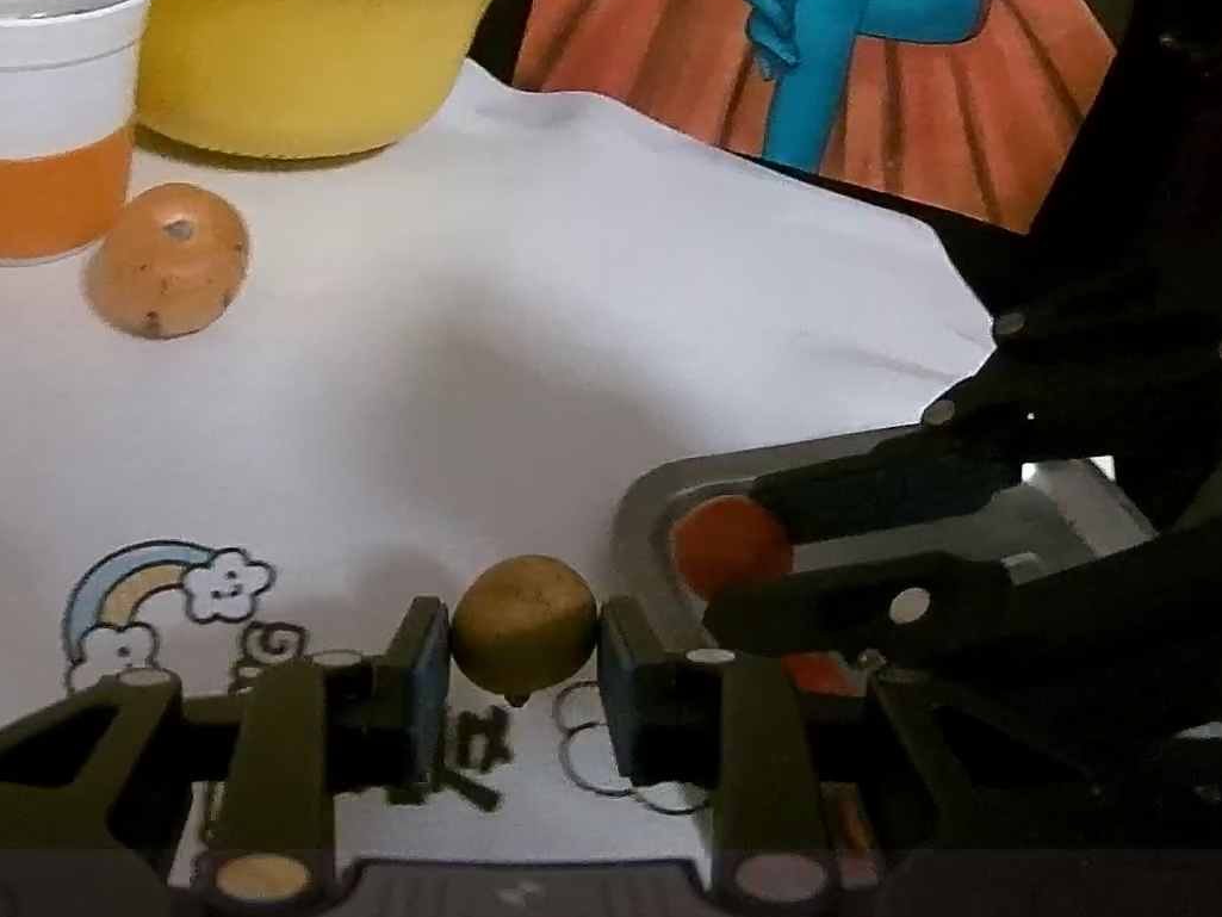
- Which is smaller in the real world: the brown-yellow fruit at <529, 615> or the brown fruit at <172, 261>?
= brown-yellow fruit
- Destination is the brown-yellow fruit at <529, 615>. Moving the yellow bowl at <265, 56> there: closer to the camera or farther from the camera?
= closer
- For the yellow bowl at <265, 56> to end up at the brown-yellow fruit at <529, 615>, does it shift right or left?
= right
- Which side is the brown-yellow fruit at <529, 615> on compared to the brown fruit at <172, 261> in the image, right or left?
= right
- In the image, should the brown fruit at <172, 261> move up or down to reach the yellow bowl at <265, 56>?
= up
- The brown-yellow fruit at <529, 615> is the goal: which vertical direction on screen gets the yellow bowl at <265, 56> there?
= down
